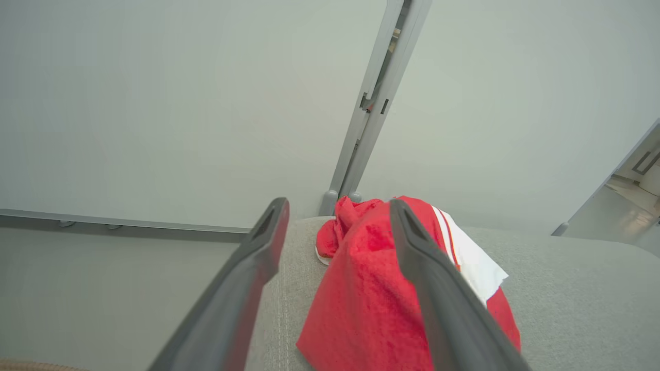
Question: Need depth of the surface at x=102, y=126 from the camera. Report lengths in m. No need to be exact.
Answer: Seen from the camera, the surface at x=102, y=126 lies at a depth of 0.50 meters.

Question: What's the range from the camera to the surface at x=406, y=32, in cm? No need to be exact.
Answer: Measured from the camera, the surface at x=406, y=32 is 52 centimeters away.

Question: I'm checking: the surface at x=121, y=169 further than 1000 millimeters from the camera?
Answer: No.

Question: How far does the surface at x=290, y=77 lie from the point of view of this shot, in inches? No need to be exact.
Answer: The surface at x=290, y=77 lies at roughly 21 inches from the camera.

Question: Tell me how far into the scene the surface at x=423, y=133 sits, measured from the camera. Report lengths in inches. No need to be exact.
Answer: The estimated depth of the surface at x=423, y=133 from the camera is 26 inches.

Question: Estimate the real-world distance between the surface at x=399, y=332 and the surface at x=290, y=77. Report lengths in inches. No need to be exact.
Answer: The real-world distance between the surface at x=399, y=332 and the surface at x=290, y=77 is approximately 20 inches.

